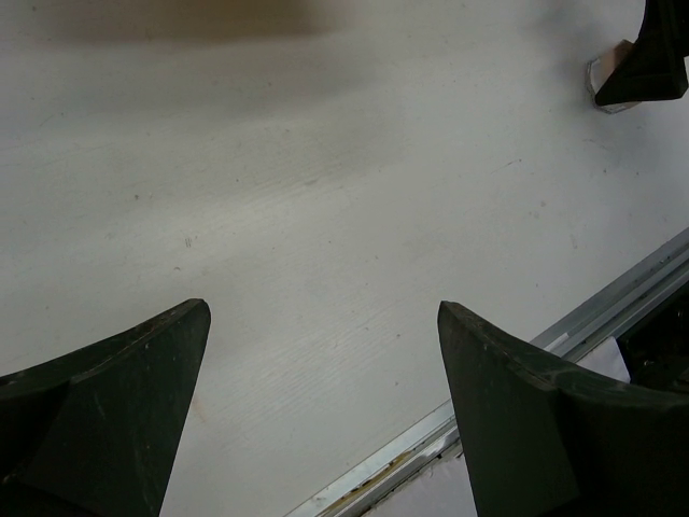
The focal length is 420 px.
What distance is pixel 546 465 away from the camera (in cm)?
7.2

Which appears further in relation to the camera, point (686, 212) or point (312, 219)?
point (686, 212)

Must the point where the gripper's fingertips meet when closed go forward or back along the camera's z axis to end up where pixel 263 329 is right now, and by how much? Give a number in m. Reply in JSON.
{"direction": "forward", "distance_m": 0.155}

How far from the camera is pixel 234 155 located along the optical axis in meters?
0.310

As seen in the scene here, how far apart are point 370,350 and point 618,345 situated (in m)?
0.273

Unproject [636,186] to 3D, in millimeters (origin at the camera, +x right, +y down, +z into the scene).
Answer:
(332, -84, 462)

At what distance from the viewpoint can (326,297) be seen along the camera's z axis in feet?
1.062

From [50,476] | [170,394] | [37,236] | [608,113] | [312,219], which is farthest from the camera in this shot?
[608,113]

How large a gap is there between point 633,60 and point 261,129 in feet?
1.146

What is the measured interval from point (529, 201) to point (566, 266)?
0.246 feet

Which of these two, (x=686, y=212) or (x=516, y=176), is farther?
(x=686, y=212)

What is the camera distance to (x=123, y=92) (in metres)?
0.288

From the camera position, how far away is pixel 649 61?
0.378 m

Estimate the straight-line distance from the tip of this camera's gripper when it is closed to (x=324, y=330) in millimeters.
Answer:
174

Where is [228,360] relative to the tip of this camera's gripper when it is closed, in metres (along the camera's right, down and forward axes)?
(-0.070, 0.051, 0.144)

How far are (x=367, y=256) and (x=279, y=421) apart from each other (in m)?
0.140

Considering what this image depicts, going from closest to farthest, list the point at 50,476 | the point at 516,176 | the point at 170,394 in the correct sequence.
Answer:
the point at 50,476 < the point at 170,394 < the point at 516,176

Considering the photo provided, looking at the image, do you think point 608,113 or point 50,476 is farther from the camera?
point 608,113

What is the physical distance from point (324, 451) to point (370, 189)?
206mm

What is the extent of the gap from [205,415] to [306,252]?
134 mm

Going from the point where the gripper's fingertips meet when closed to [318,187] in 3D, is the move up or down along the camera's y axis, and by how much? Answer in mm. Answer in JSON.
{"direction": "up", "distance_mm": 75}

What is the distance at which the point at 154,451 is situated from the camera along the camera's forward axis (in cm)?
10.9

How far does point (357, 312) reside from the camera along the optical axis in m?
0.331

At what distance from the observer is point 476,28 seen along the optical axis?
0.406m

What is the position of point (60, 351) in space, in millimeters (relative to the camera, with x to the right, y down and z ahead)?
(-171, 55, 259)

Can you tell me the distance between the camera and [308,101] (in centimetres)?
33.5

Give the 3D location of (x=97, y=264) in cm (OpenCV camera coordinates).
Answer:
(-15.5, 0.1, 27.1)
